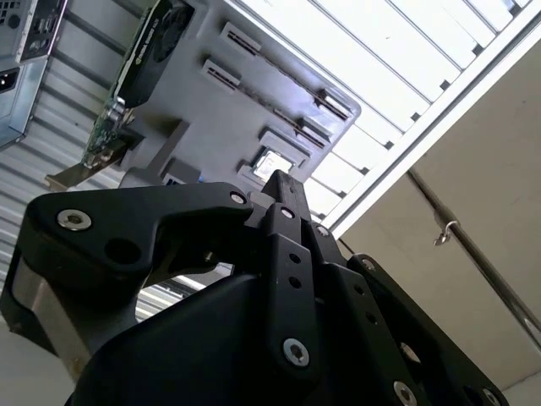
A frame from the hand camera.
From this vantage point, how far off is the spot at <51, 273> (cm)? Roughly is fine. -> 7 cm
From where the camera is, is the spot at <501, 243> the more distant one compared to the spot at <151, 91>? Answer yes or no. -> Yes
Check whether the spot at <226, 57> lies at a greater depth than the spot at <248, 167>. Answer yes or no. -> No
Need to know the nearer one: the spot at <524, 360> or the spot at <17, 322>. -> The spot at <17, 322>
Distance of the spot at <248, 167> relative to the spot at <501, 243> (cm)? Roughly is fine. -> 156 cm
